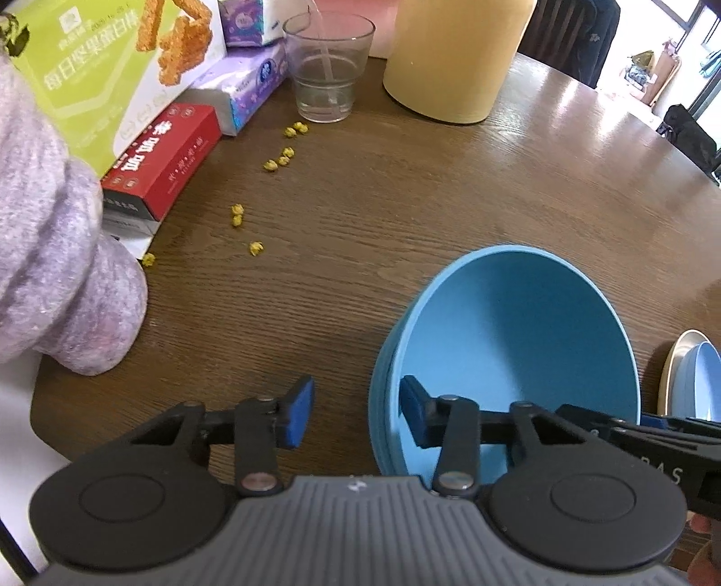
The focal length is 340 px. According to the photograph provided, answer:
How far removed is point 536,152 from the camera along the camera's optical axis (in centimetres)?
34.5

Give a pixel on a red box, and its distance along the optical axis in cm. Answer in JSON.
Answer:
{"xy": [166, 157], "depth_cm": 21.5}

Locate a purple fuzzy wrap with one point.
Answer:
(67, 270)

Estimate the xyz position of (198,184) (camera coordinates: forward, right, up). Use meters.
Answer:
(0.277, -0.149, 0.109)

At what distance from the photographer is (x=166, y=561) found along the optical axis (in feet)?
0.110

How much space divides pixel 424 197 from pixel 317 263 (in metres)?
0.118

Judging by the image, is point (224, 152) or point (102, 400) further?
point (224, 152)

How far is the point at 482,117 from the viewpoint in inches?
13.55

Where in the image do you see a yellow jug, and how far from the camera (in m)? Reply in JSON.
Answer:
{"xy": [450, 59], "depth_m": 0.266}

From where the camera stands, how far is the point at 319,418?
0.217 meters

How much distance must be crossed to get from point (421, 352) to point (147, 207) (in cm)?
21.8

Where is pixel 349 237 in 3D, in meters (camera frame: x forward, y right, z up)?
(0.269, -0.007, 0.051)

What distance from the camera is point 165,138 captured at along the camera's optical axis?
0.737 feet

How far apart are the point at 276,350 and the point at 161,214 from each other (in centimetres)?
14.3

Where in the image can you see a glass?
(326, 72)

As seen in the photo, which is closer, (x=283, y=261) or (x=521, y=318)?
(x=521, y=318)

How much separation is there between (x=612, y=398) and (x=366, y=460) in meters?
0.161

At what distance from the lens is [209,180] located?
280 mm

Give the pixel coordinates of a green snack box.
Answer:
[104,67]

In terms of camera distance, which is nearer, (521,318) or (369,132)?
(521,318)

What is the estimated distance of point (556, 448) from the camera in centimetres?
6.5

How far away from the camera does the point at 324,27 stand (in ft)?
0.856
